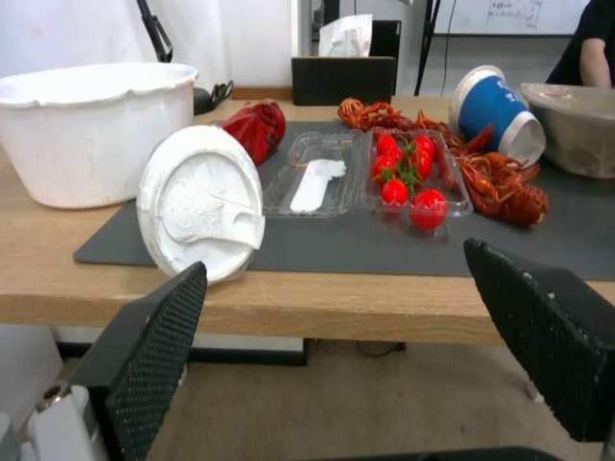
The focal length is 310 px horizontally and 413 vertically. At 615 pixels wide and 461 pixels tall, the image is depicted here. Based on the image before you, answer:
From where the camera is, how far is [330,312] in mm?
222

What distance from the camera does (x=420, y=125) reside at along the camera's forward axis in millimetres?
479

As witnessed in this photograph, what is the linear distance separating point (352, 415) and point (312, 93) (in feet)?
2.54

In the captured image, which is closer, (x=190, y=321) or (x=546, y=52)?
(x=190, y=321)

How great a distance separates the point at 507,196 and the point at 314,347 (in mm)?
1024

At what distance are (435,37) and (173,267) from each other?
2710 mm

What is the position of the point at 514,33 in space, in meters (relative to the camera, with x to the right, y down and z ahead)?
(1.588, -1.140, 2.345)

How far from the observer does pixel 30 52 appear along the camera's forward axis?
2.589 feet

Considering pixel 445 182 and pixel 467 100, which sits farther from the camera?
pixel 467 100

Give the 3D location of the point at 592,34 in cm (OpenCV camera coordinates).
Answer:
(135.9, -70.7, 146.8)

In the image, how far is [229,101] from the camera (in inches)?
29.41

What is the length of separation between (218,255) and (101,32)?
2.632 feet

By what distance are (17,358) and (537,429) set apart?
1660mm

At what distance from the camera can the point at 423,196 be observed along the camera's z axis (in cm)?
28.9

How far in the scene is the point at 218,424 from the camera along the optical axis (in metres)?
1.01

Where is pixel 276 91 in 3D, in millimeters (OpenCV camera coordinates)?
(-73, -262, 772)

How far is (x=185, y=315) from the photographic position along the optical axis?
0.10 m

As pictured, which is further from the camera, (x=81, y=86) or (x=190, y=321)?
(x=81, y=86)

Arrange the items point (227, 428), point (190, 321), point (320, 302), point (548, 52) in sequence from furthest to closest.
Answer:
1. point (548, 52)
2. point (227, 428)
3. point (320, 302)
4. point (190, 321)

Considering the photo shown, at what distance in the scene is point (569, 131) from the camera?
371 millimetres

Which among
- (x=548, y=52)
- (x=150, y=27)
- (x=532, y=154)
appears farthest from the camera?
(x=548, y=52)

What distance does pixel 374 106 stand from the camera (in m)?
0.53

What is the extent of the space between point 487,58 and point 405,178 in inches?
108.81
